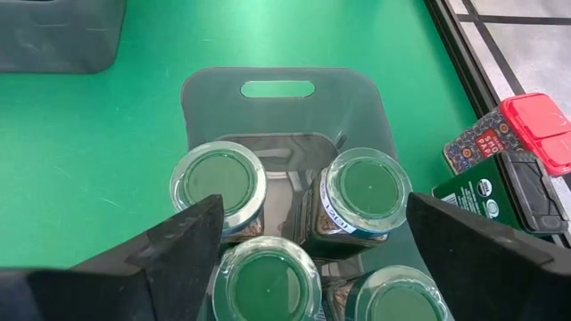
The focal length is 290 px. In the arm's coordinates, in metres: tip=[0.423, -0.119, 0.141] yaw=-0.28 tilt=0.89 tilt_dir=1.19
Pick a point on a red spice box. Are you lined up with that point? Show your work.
Red spice box: pixel (526, 125)
Spot straight below the gripper: (274, 271)
Gap right in the picture ≈ 0.181 m
Gap up in the picture ≈ 0.094 m
Picture right, in the arm's axes = (cos(yaw), sin(yaw)) = (cos(-0.28), sin(-0.28)) = (0.961, -0.276)
Picture up, in the arm's axes = (-sin(yaw), cos(yaw)) = (0.276, 0.961)
Move = gap right · picture right + gap up · picture up = 0.181 · (0.961, -0.276) + 0.094 · (0.276, 0.961) = (0.200, 0.040) m
Goal = tip + move = (0.423, -0.119) + (0.200, 0.040) = (0.623, -0.079) m
Length of the move = √(0.200² + 0.040²) = 0.204 m
Lined up (within 0.02 m)? 0.204 ≥ 0.02, so no
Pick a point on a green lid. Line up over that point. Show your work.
Green lid: pixel (219, 174)
Spot straight below the gripper: (274, 271)
Gap right in the picture ≈ -0.038 m
Gap up in the picture ≈ 0.024 m
Picture right, in the arm's axes = (cos(yaw), sin(yaw)) = (cos(-0.28), sin(-0.28)) = (0.961, -0.276)
Picture up, in the arm's axes = (-sin(yaw), cos(yaw)) = (0.276, 0.961)
Move = gap right · picture right + gap up · picture up = -0.038 · (0.961, -0.276) + 0.024 · (0.276, 0.961) = (-0.030, 0.034) m
Goal = tip + move = (0.423, -0.119) + (-0.030, 0.034) = (0.393, -0.085) m
Length of the move = √((-0.030)² + 0.034²) = 0.045 m
Lined up to begin with (within 0.02 m)? 0.045 ≥ 0.02, so no
